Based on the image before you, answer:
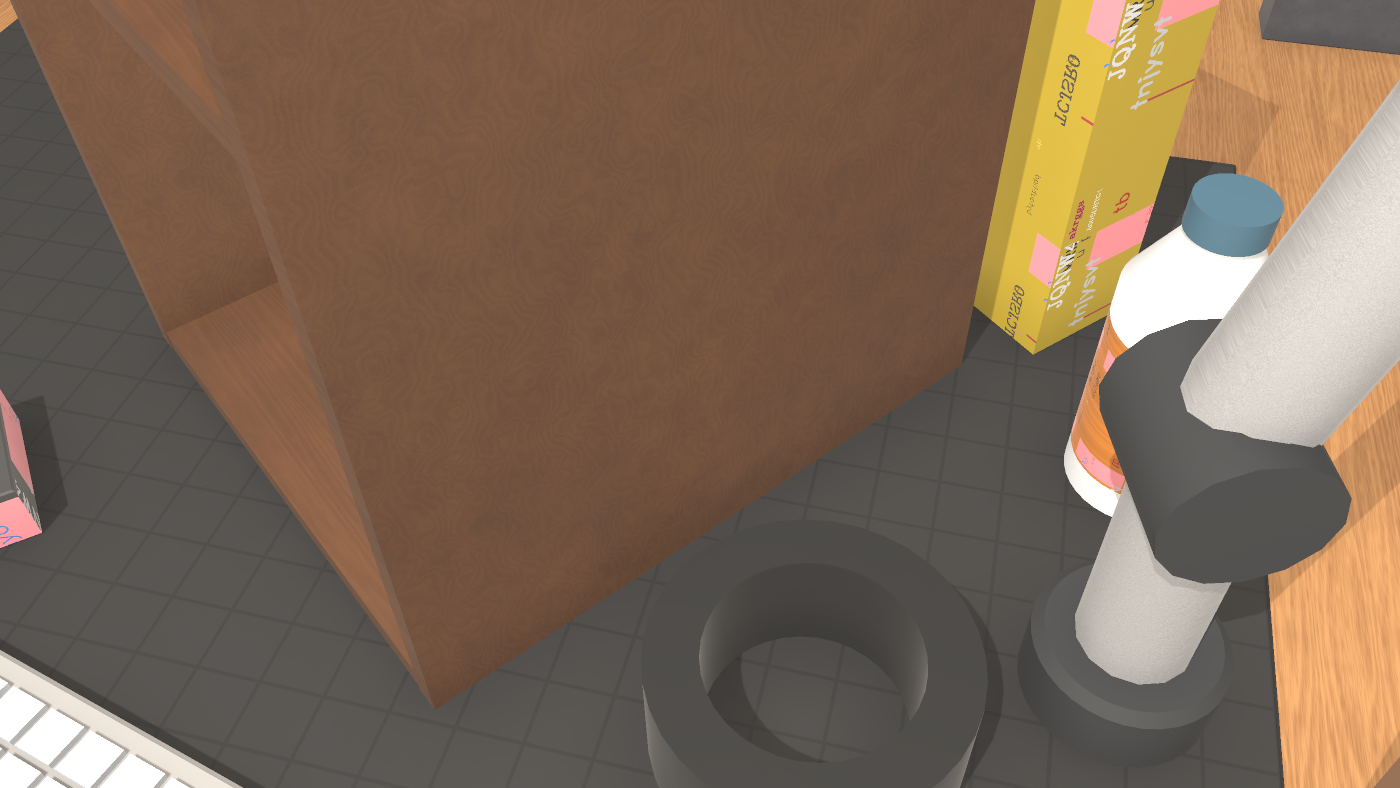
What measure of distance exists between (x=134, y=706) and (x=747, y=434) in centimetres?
25.0

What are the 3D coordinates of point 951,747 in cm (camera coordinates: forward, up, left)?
(38.4, -11.1, -7.9)

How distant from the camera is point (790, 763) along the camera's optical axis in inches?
14.99

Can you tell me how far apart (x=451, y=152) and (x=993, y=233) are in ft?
1.050

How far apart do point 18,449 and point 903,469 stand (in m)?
0.379

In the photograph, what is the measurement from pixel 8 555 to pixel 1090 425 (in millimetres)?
442

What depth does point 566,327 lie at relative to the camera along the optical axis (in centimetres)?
37.2

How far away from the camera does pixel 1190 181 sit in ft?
2.170

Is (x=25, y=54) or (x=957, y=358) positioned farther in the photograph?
(x=25, y=54)

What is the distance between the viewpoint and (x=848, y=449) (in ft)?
1.747

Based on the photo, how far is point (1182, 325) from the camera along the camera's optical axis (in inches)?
14.03

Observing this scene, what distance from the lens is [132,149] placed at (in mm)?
511

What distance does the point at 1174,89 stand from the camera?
1.627ft

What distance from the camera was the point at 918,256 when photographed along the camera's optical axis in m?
0.484

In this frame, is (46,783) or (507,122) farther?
(46,783)

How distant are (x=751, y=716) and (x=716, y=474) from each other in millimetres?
94

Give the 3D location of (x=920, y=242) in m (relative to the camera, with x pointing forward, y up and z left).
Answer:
(0.479, 0.059, -0.086)

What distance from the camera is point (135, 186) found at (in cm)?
52.2

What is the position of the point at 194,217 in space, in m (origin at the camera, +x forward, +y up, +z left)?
(0.548, 0.079, 0.227)

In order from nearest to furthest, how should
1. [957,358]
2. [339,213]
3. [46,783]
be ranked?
[339,213]
[46,783]
[957,358]

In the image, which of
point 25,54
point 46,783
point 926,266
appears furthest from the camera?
point 25,54

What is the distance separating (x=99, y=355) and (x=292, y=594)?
18.3 centimetres
